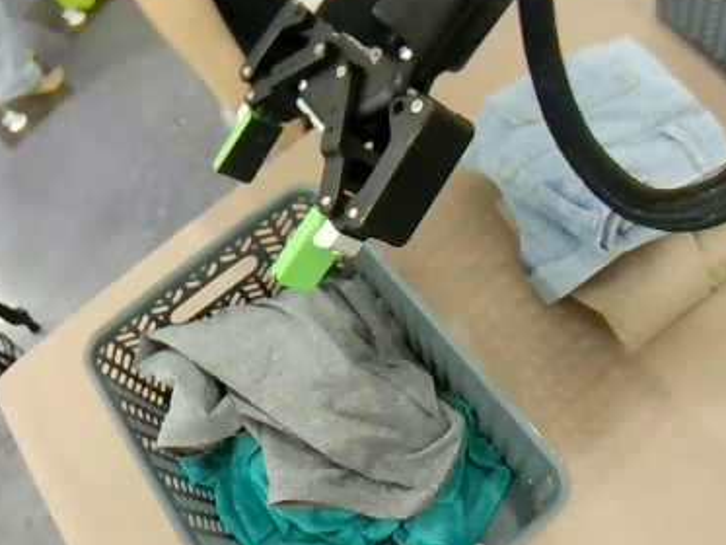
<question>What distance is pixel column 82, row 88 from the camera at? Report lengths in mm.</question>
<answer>Somewhere near 2089 mm.</answer>
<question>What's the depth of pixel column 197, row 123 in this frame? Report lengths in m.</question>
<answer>1.912 m or so.</answer>
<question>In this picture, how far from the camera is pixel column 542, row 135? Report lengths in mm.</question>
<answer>Estimated at 540 mm.</answer>
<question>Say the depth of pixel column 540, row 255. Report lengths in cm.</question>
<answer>Its depth is about 56.9 cm.</answer>
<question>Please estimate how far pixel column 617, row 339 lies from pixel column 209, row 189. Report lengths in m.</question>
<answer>1.410 m or so.</answer>
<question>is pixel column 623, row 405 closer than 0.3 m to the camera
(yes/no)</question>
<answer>No.</answer>
